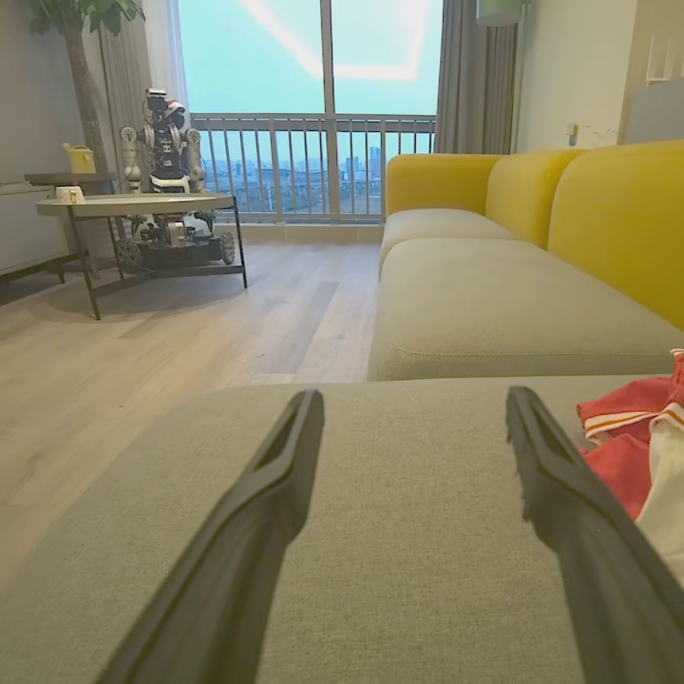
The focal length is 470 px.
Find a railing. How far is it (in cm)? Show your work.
Pixel: (294, 179)
Edge pixels: (312, 222), (313, 114)
Size in the image = √((313 − 312)² + (222 − 114)²) = 108 px
Actual size ≈ 86.6 cm
Distance = focal length × actual size ÷ size in the image = 470 × 86.6 ÷ 108 = 376.9 cm
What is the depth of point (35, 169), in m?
2.683
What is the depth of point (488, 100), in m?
3.545
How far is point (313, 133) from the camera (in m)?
3.871
